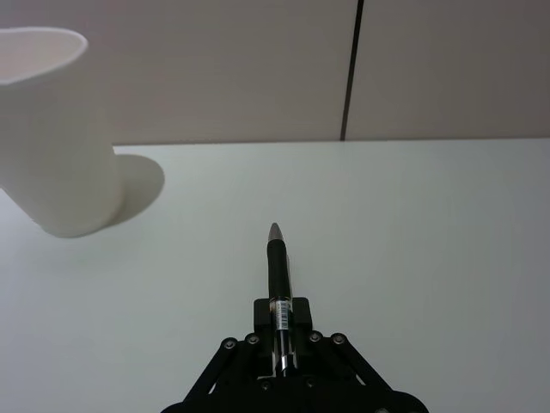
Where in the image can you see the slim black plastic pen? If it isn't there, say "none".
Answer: (277, 274)
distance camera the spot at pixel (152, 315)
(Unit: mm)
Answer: around 207 mm
